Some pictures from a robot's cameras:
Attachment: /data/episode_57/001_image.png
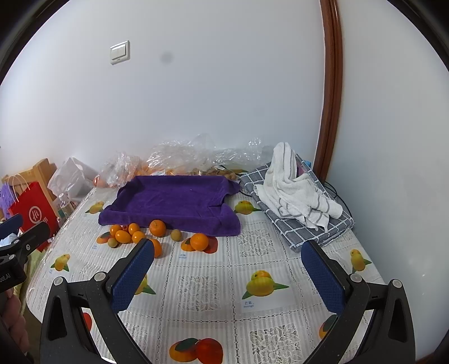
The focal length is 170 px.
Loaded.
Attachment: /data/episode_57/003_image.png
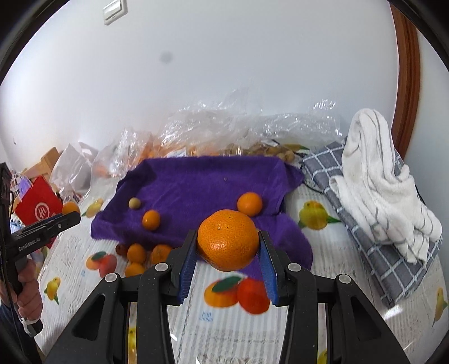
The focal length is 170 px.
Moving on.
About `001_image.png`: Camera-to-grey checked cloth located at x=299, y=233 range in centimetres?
35.7 centimetres.
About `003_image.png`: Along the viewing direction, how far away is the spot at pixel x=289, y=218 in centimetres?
21.7 centimetres.
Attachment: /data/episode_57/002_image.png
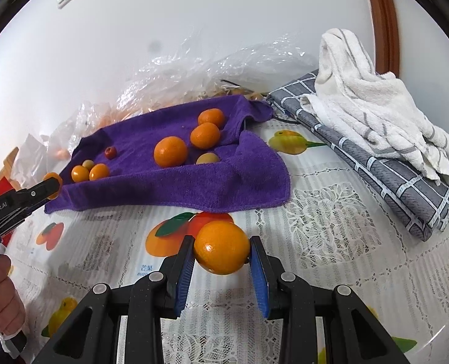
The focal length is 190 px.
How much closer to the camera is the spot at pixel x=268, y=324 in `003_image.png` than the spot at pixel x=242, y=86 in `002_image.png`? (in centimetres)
19.8 centimetres.
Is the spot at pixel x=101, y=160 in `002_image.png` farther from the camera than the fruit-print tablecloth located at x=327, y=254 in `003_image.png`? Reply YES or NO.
YES.
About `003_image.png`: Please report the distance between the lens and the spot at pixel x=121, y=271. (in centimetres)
21.9 centimetres.
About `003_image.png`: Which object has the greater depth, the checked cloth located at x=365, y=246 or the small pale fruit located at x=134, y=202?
The small pale fruit.
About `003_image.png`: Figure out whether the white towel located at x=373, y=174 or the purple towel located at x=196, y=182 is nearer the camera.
The white towel.
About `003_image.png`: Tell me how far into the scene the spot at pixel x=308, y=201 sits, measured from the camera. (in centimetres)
28.4 centimetres.
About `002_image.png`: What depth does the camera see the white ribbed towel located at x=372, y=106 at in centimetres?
15.2 centimetres.
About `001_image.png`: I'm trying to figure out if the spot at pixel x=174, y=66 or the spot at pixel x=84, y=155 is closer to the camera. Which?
The spot at pixel x=174, y=66.
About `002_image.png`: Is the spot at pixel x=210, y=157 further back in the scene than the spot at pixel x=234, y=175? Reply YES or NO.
YES.
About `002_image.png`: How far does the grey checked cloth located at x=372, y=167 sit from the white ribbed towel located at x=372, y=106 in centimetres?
7.6 centimetres.
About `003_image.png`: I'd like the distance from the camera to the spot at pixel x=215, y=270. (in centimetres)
21.5 centimetres.
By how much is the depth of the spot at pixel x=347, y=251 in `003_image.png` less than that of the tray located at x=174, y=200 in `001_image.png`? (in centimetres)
30.5 centimetres.
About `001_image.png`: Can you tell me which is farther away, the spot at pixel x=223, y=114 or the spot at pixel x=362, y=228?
The spot at pixel x=223, y=114.
